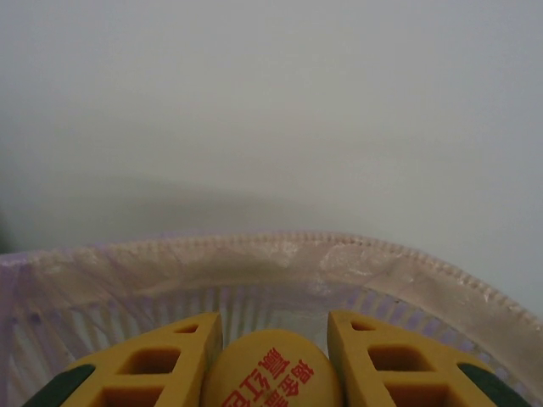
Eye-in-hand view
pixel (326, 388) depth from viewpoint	68 mm.
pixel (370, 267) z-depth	122 mm.
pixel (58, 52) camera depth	277 mm.
